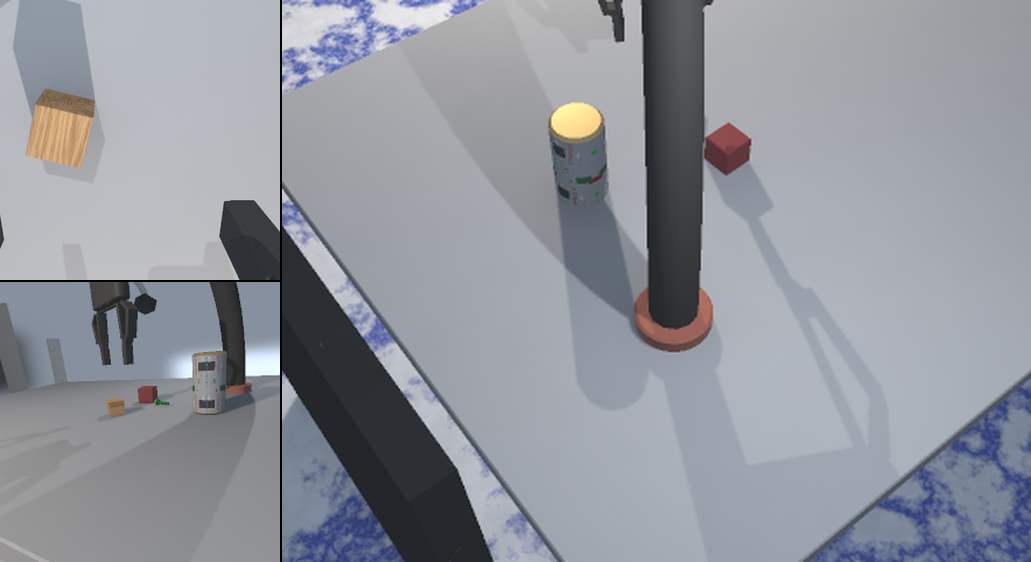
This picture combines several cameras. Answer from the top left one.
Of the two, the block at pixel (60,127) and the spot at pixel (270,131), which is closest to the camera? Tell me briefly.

the block at pixel (60,127)

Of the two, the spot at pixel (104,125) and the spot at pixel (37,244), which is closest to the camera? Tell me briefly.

the spot at pixel (104,125)

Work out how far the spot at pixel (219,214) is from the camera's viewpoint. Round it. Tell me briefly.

Depth: 11 inches.

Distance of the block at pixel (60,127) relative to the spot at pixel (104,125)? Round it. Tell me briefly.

approx 2 inches

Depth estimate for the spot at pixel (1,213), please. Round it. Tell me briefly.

The spot at pixel (1,213) sits about 10 inches away.

